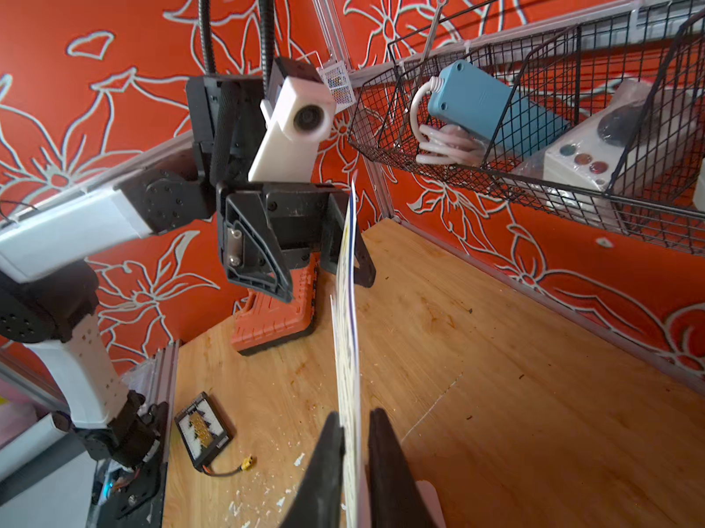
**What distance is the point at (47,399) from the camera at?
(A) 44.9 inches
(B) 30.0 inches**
B

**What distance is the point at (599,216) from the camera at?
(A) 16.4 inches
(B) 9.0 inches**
B

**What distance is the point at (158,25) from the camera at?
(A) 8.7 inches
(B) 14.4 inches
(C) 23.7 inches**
C

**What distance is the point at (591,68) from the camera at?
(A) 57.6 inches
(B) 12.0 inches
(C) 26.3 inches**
B

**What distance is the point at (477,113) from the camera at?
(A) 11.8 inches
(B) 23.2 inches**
A

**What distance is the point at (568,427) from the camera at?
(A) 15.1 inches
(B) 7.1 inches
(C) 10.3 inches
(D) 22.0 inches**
A

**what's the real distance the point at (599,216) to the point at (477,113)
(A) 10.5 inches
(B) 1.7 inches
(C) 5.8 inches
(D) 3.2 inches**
C

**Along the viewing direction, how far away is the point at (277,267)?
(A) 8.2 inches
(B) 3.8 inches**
A

